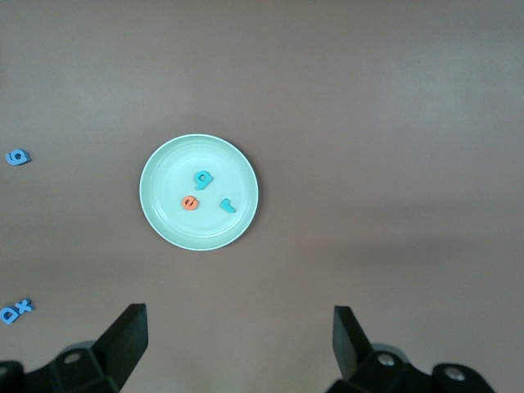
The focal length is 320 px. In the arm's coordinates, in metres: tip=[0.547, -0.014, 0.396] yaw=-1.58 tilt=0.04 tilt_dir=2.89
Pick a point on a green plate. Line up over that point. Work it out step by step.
Green plate: pixel (164, 220)
Going straight down, the gripper lands at: (257, 199)
Offset right in the image ≈ -0.164 m
Offset up in the image ≈ -0.039 m
Image right, in the arm's axes = (cos(yaw), sin(yaw)) = (cos(-1.58), sin(-1.58)) = (-0.009, -1.000)
Image up, in the arm's axes = (-sin(yaw), cos(yaw)) = (1.000, -0.009)
Move = offset right * image right + offset up * image up = -0.164 * (-0.009, -1.000) + (-0.039) * (1.000, -0.009) = (-0.038, 0.164) m
Goal = tip + move = (0.547, -0.014) + (-0.038, 0.164) = (0.509, 0.150) m
Distance to move = sqrt((-0.038)^2 + 0.164^2) = 0.168 m
Already lined up (within 0.02 m)? 0.168 >= 0.02, so no
